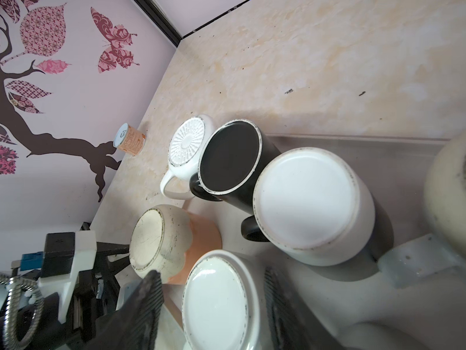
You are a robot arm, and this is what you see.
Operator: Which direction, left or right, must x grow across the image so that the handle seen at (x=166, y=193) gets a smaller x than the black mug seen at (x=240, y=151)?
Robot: Right.
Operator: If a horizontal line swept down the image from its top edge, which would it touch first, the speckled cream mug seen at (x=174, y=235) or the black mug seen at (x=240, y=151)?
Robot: The black mug.
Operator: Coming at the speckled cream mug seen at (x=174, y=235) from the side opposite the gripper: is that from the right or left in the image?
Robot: Left.
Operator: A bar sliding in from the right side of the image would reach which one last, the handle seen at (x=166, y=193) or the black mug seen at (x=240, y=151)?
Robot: The handle.
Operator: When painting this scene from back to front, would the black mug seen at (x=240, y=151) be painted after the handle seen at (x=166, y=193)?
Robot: Yes.
